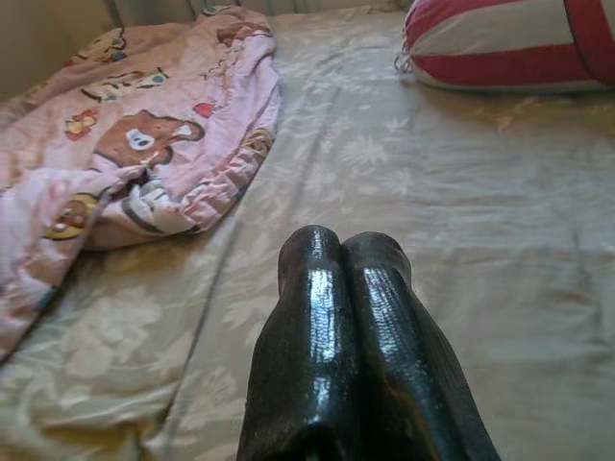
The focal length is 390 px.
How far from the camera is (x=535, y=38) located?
64.0 cm

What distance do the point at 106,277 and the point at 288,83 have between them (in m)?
0.611

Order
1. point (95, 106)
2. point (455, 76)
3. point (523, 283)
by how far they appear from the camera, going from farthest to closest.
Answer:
1. point (95, 106)
2. point (455, 76)
3. point (523, 283)

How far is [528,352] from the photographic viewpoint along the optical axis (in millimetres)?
366

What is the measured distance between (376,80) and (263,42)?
1.083 feet

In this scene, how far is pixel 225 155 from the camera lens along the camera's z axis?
2.151ft

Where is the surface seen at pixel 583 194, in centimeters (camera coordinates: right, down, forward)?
(37.2, -4.9, 51.5)

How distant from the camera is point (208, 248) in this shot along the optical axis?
0.527 metres

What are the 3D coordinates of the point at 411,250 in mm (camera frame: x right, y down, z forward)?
(130, 24, 483)

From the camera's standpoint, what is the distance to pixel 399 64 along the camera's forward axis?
898 mm

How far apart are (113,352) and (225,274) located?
0.150m

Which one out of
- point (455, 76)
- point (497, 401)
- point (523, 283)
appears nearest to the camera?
point (497, 401)

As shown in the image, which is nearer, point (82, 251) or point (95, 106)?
point (82, 251)

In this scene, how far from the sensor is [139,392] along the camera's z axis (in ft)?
1.260

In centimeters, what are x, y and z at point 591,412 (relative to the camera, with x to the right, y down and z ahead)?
(23.9, 15.2, 32.2)

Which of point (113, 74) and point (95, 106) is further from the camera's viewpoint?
point (113, 74)

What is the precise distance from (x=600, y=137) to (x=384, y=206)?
0.375 m

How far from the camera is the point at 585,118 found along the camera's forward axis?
2.131 ft

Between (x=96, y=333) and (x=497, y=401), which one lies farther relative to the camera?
(x=96, y=333)

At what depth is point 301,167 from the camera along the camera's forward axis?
649 millimetres

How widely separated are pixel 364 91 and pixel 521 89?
30.3 cm

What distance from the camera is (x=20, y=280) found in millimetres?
451

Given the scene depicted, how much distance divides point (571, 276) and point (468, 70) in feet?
1.477
